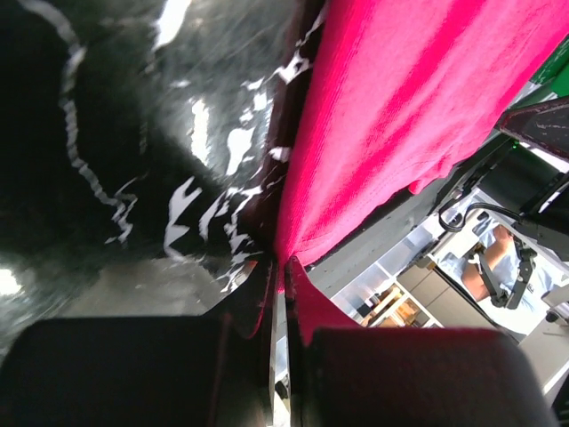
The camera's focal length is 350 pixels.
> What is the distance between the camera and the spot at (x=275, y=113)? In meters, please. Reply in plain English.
In this image, the depth of the spot at (x=275, y=113) is roughly 0.084m.
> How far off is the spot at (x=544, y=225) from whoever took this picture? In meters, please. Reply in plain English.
From the viewpoint of this photo, the spot at (x=544, y=225) is 0.337m away.
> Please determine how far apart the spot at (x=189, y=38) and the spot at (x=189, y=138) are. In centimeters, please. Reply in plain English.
Measured point to point, the spot at (x=189, y=38) and the spot at (x=189, y=138) are 2.0cm apart.
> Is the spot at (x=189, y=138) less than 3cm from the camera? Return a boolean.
false
